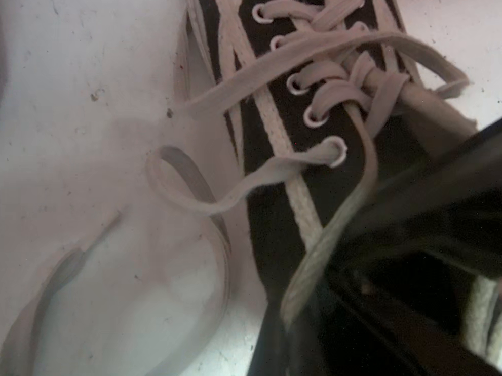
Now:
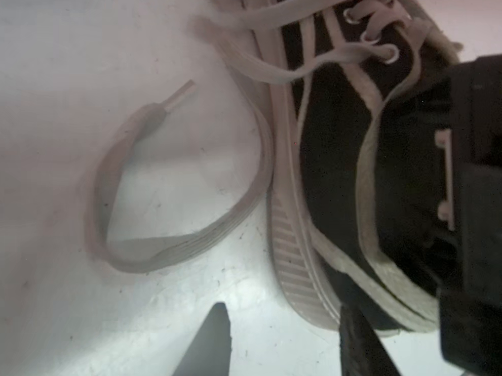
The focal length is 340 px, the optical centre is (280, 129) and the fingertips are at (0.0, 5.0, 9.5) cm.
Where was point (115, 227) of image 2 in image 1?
out of view
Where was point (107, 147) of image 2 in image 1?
[21, 306]
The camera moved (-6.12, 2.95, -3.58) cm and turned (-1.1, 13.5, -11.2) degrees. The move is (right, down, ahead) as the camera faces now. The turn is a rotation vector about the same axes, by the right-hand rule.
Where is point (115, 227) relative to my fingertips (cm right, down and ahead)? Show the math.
Match in image 1: out of view, so can't triangulate
Estimated depth ≈ 13.2 cm
Right of the camera ≈ -6.4 cm
Down from the camera ≈ 3.6 cm
Offset = (right, down, depth) − fingertips = (-6.4, 3.6, 13.2) − (0.0, 5.0, 9.5) = (-6.4, -1.4, 3.7) cm
Between the fingers? no
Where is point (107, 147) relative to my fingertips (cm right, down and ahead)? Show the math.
Match in image 1: (21, 306)
Lens distortion: small
Without the rotation = (21, 306) rotated by (1.1, -13.5, 11.2) degrees = (-174, 268)
Shift in x = -174 − 107 = -281 px
Pixels from centre = -174 − 280 = -454 px
Depth = (focal length × move right − pixels from centre × move ahead) ÷ shift = (340 × (-6.12) − (-454) × (-3.58)) ÷ (-281) = (-2080.8 − 1625.32) ÷ (-281) = -3706.12 ÷ (-281) = 13.2 cm
Right of the camera = (x − centre x) × depth ÷ focal length = (107 − 280) × 13.2 ÷ 340 = -6.7 cm
Down from the camera = (y − centre y) × depth ÷ focal length = (147 − 129) × 13.2 ÷ 340 = 0.7 cm
Offset = (right, down, depth) − fingertips = (-6.7, 0.7, 13.2) − (0.0, 5.0, 9.5) = (-6.7, -4.3, 3.7) cm
Between the fingers? no
